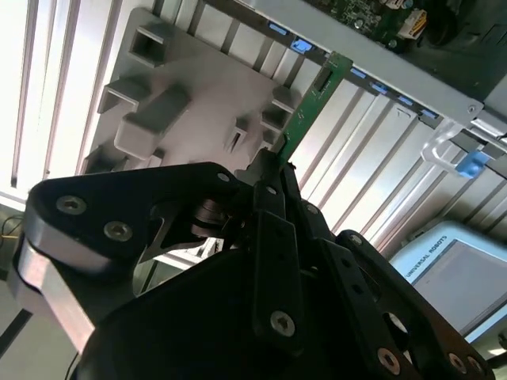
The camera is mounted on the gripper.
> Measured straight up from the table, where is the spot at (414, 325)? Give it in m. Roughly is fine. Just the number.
0.31
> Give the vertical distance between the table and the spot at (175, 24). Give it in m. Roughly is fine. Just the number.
0.00
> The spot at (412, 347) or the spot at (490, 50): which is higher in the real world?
spot at (412, 347)
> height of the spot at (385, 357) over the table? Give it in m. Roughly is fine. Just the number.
0.33
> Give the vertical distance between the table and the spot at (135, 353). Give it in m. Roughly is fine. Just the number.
0.34
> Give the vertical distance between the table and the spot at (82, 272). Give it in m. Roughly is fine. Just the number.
0.32
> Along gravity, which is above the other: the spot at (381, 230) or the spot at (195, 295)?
spot at (195, 295)
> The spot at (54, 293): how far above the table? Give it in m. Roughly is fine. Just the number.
0.32
